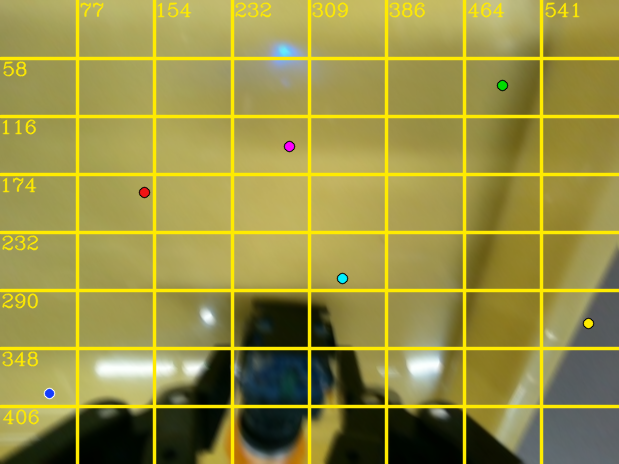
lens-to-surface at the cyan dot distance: 160 mm
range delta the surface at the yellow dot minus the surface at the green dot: 51 mm
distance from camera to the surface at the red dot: 138 mm
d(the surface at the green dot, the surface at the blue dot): 245 mm
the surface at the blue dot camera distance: 189 mm
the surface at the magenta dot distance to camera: 132 mm
